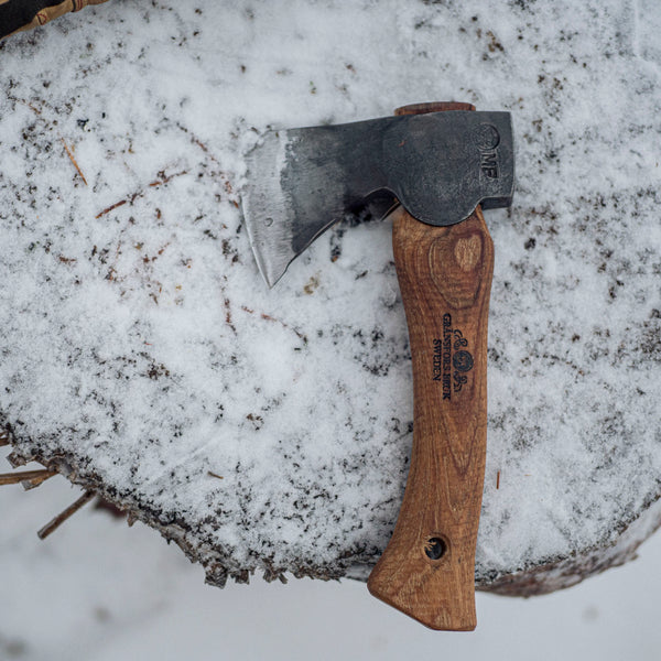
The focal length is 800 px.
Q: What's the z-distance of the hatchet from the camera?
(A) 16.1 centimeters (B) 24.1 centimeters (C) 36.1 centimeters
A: C
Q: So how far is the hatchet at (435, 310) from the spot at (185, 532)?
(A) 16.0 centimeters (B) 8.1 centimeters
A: A
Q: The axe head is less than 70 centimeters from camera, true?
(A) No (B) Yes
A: B
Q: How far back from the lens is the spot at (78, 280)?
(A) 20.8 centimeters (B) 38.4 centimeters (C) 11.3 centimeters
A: B
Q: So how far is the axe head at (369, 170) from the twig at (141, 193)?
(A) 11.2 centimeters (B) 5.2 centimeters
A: A
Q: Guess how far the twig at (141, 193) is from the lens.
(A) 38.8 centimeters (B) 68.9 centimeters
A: A
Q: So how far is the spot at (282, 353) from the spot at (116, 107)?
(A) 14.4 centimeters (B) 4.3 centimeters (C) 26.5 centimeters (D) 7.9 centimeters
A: A
